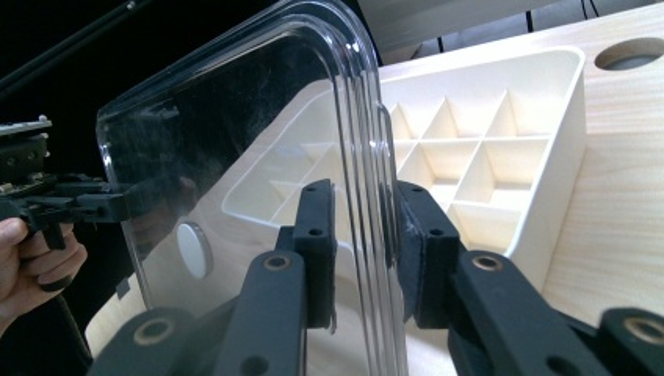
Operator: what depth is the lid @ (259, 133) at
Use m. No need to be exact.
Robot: roughly 0.18m
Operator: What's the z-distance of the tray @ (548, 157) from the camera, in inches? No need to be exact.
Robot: roughly 7in
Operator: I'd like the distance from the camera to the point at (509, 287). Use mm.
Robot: roughly 64mm
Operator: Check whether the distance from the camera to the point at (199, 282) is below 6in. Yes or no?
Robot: no
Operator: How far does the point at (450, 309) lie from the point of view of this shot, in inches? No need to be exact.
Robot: roughly 3in
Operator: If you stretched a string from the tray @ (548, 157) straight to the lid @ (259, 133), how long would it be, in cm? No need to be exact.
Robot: roughly 16cm
